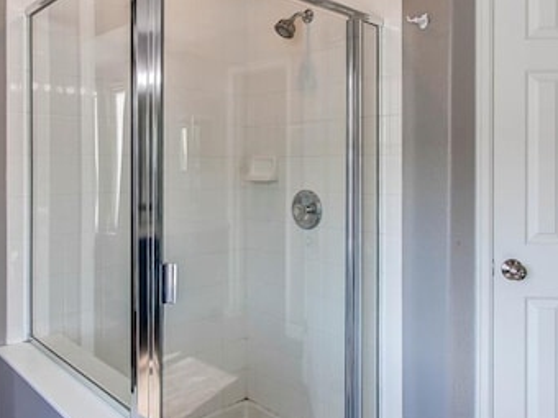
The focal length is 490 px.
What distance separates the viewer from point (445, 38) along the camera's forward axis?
1.75 metres

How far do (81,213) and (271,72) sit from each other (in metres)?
1.08

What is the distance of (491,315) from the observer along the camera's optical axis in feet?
5.99

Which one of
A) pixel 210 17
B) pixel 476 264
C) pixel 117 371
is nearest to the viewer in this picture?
pixel 117 371

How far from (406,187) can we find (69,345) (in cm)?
136

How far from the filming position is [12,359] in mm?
1700

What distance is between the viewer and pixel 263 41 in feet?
7.31

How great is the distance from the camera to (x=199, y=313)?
7.80ft

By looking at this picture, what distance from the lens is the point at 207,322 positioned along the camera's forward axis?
7.94 ft

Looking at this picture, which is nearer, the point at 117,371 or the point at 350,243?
the point at 117,371

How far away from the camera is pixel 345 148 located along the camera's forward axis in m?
2.03

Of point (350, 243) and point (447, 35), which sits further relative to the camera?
point (350, 243)

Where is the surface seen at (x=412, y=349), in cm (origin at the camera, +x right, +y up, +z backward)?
(51, -53, -195)

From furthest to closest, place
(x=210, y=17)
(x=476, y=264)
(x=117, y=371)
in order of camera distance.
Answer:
1. (x=210, y=17)
2. (x=476, y=264)
3. (x=117, y=371)

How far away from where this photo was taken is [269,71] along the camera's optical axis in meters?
2.28

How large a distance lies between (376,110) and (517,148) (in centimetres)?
54

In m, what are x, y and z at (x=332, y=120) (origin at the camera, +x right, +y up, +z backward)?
(0.23, 0.38, -2.08)

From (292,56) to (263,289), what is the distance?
1.14m

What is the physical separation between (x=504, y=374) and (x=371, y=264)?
1.96 ft

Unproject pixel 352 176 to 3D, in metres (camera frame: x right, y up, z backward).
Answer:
(0.30, 0.14, -2.02)

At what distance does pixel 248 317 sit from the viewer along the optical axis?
255 cm

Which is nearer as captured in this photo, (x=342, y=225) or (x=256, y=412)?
(x=342, y=225)

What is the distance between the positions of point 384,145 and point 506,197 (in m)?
0.48
